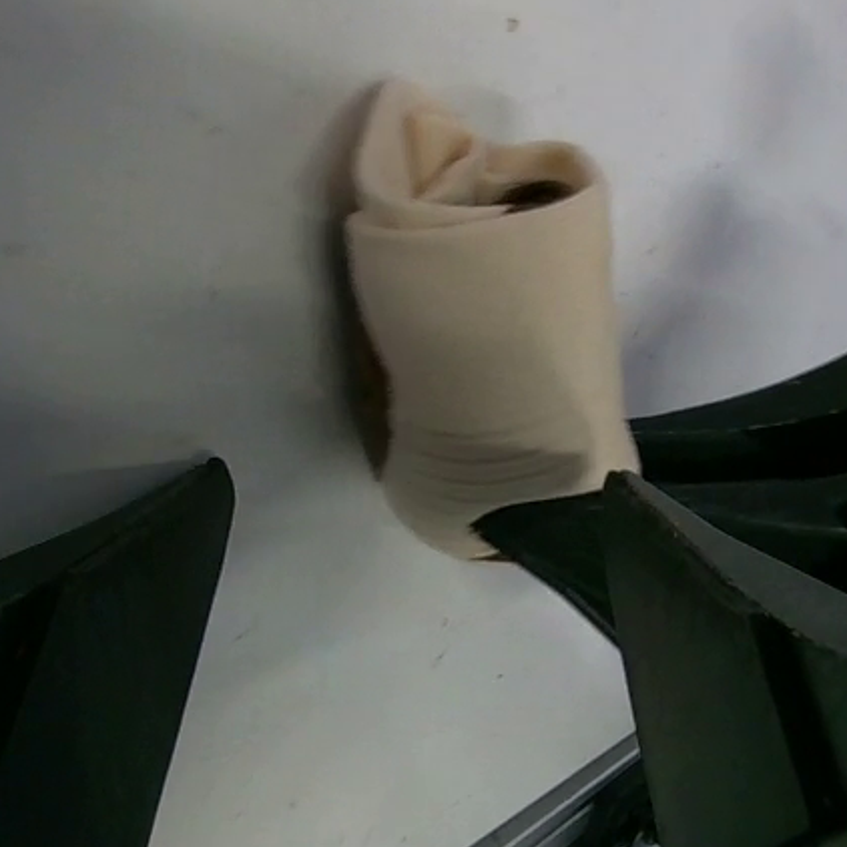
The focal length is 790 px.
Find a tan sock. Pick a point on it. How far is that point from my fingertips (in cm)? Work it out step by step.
Where the fingertips would meet: pixel (409, 484), depth ≈ 14.9 cm
Tan sock: pixel (486, 296), depth ≈ 13.7 cm
Forward = object depth − fingertip depth = 13.7 − 14.9 = -1.2 cm
Right of the fingertips ≈ 1.4 cm
Down from the fingertips ≈ -3.4 cm
Total distance = √(forward² + right² + down²) = √((-1.2)² + 1.4² + (-3.4)²) = 3.9 cm
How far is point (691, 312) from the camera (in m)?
0.289
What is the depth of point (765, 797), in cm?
7.3
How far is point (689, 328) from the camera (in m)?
0.293
